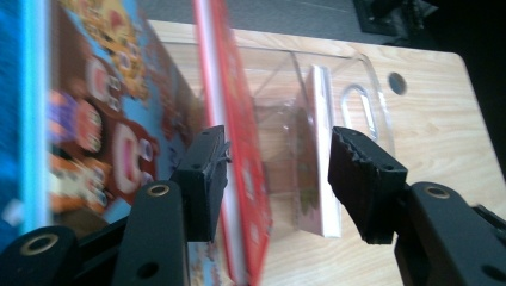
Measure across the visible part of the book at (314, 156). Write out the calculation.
Real size ≈ 17.2 cm
Opposite edges: (310, 72), (319, 234)
Size in pixels = √((319 − 310)² + (234 − 72)²) = 162 px
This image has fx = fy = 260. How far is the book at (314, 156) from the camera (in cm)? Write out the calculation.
Distance = focal length × real size ÷ size in pixels = 260 × 17.2 ÷ 162 = 27.6 cm
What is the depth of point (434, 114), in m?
0.543
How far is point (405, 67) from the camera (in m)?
0.545
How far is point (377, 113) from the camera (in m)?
0.278
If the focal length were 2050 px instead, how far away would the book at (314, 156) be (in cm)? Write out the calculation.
Distance = focal length × real size ÷ size in pixels = 2050 × 17.2 ÷ 162 = 217.7 cm
